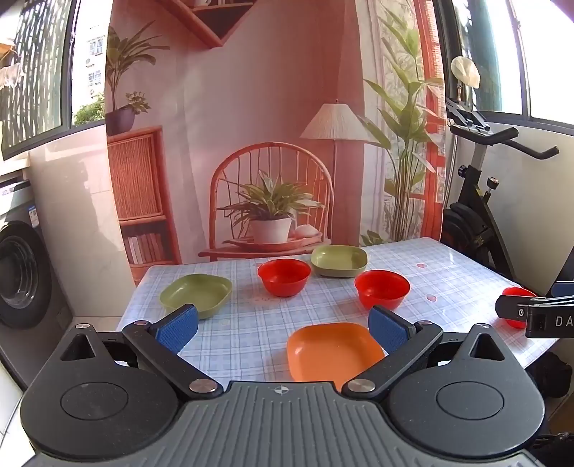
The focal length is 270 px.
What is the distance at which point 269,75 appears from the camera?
2.359 feet

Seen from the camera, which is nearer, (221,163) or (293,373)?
(293,373)

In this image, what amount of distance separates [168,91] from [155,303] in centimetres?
62.4

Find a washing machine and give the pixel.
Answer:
(18,272)

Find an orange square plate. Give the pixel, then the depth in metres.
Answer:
(331, 350), 0.415 metres

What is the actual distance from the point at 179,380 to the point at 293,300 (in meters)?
0.524

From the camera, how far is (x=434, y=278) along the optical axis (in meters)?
0.610

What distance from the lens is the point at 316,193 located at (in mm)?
899

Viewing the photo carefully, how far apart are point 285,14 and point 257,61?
0.209m

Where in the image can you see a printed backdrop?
(250, 125)

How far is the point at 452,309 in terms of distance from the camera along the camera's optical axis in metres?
0.486

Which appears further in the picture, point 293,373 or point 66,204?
point 66,204

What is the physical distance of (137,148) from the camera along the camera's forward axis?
729mm

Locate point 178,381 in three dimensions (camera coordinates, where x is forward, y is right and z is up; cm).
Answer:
(6.1, -2.7, -3.7)

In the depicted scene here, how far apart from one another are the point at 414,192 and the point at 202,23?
978 millimetres

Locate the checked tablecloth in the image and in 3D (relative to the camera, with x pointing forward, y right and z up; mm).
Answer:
[250, 323], at (502, -59, -156)

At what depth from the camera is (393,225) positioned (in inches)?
39.40

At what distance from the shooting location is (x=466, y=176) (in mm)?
932

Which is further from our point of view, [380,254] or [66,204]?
[66,204]

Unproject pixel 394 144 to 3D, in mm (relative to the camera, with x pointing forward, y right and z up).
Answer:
(871, 410, 358)

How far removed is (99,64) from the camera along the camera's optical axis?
0.909 metres
